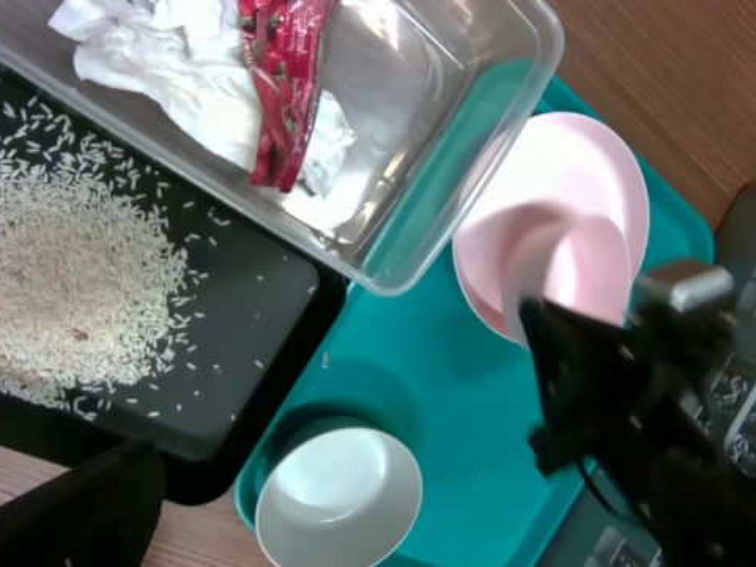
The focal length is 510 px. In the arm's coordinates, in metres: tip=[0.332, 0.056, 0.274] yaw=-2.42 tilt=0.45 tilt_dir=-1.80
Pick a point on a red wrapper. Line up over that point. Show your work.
Red wrapper: at (284, 24)
Spot straight below the gripper: (259, 255)
Offset right in the picture ≈ 0.014 m
Offset up in the picture ≈ 0.137 m
Picture right, in the arm's axes = (cos(yaw), sin(yaw)) = (cos(-2.42), sin(-2.42)) = (-0.751, -0.661)
Picture up, in the arm's axes = (-sin(yaw), cos(yaw)) = (0.661, -0.751)
Move = offset right * picture right + offset up * picture up = 0.014 * (-0.751, -0.661) + 0.137 * (0.661, -0.751) = (0.080, -0.112) m
Target = tip + move = (0.332, 0.056) + (0.080, -0.112) = (0.412, -0.056) m
Length of the move = sqrt(0.080^2 + (-0.112)^2) = 0.138 m
Lined up already (within 0.02 m)? 0.138 >= 0.02, so no
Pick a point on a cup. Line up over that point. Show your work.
Cup: at (339, 503)
Spot straight below the gripper: (259, 255)
Offset right in the picture ≈ 0.053 m
Offset up in the picture ≈ -0.204 m
Picture right, in the arm's axes = (cos(yaw), sin(yaw)) = (cos(-2.42), sin(-2.42)) = (-0.751, -0.661)
Picture up, in the arm's axes = (-sin(yaw), cos(yaw)) = (0.661, -0.751)
Move = offset right * picture right + offset up * picture up = 0.053 * (-0.751, -0.661) + (-0.204) * (0.661, -0.751) = (-0.175, 0.118) m
Target = tip + move = (0.332, 0.056) + (-0.175, 0.118) = (0.157, 0.174) m
Length of the move = sqrt((-0.175)^2 + 0.118^2) = 0.211 m
Lined up already (within 0.02 m)? 0.211 >= 0.02, so no
